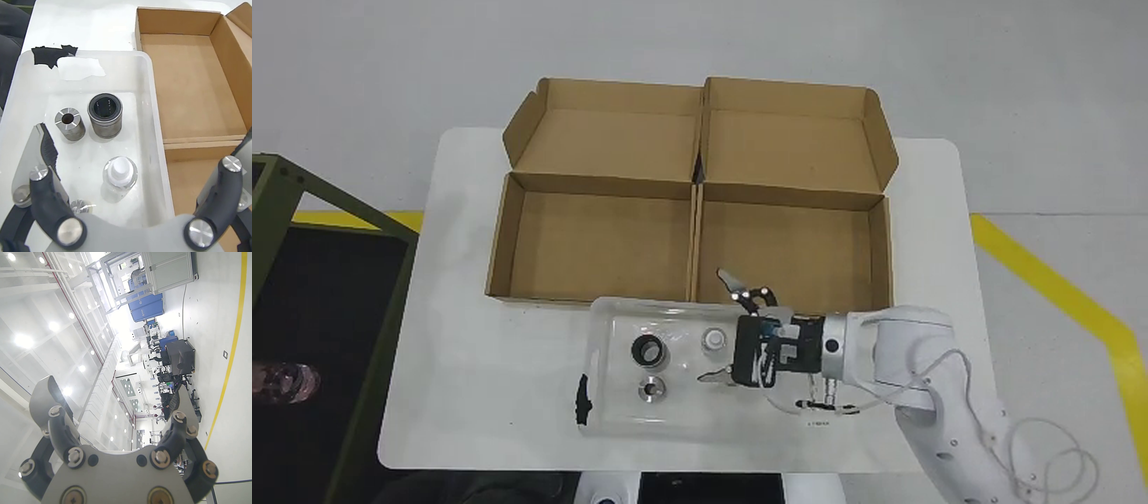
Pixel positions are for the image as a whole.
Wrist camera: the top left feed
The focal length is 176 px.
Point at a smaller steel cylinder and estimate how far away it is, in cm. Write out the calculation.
Pixel: (69, 124)
Edge pixels: (60, 109), (81, 138)
Apparent size = sqrt((81 - 60)^2 + (138 - 109)^2) = 36 px
Real size: about 5.9 cm
Distance from the camera = focal length * real size / apparent size = 176 * 5.9 / 36 = 28.8 cm
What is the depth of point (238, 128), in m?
0.350
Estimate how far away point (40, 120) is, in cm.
30.9
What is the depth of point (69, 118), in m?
0.276
